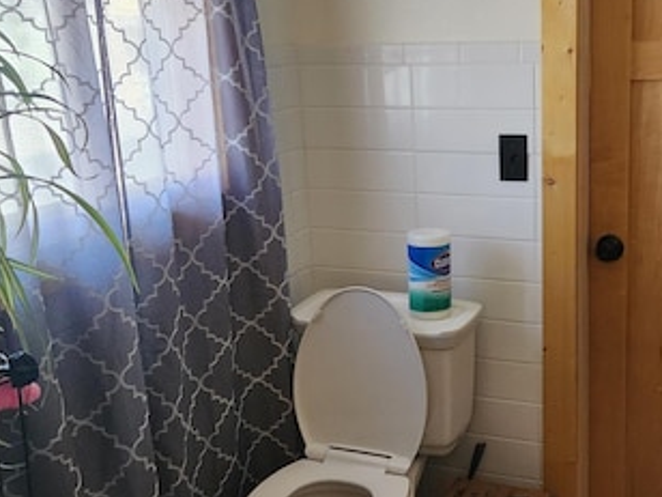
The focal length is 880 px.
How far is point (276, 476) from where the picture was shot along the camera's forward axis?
7.05ft

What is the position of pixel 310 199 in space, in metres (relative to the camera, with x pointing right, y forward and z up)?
(-0.05, 2.50, 0.14)

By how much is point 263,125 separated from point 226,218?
0.24 meters

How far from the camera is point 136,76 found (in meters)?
1.90

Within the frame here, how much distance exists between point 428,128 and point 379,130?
145mm

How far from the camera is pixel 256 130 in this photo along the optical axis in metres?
2.16

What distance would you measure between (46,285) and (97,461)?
39cm

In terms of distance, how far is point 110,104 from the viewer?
1796 mm

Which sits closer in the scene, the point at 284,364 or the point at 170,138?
the point at 170,138

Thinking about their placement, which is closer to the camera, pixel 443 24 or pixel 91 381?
pixel 91 381

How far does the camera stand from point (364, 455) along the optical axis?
218 centimetres

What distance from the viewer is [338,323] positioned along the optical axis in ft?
7.26

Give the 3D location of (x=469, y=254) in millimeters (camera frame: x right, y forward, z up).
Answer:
(367, 2287, -17)

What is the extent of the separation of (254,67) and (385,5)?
395 millimetres

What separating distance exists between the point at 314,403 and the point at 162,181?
0.69 m

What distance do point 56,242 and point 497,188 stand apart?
1.04 meters

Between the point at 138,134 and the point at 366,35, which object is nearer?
the point at 138,134

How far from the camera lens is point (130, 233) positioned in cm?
188

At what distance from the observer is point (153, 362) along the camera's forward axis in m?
1.95

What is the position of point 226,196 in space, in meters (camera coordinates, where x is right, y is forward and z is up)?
(-0.24, 2.14, 0.12)

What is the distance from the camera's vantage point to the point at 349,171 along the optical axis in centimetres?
242
